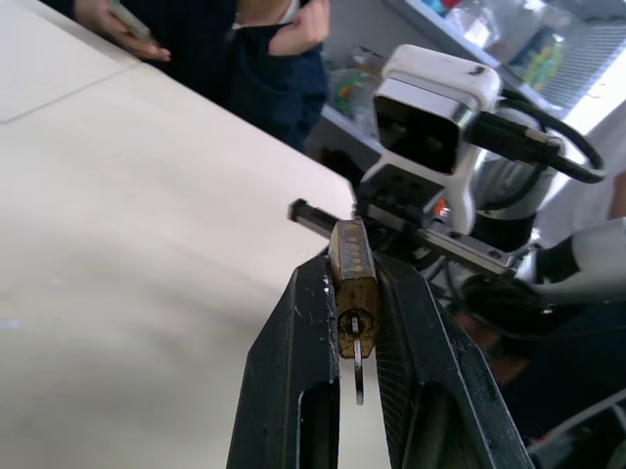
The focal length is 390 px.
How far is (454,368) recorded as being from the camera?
0.060 meters

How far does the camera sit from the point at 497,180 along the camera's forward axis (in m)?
0.252

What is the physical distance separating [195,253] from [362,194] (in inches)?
6.17

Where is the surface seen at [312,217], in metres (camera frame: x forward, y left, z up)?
(0.211, 0.001, 0.011)

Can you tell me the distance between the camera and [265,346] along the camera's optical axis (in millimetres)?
68

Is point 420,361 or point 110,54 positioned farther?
point 110,54

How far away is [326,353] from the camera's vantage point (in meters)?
0.062

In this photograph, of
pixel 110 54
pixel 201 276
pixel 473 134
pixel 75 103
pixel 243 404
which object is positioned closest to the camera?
pixel 243 404

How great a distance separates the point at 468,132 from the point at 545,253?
0.724 ft

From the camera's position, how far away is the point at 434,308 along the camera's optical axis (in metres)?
0.071

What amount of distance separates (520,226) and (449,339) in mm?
277

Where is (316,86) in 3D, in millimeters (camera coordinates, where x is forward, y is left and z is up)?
(775, -6, 304)

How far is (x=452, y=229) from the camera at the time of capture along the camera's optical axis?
20.0 centimetres

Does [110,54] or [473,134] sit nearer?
[473,134]

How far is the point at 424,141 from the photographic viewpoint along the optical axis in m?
0.174

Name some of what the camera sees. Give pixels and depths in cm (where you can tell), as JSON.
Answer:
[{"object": "brass padlock", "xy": [353, 278], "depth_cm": 8.3}, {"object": "key", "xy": [357, 377]}]

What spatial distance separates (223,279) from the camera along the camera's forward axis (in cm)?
28.9

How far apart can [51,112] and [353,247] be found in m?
0.357
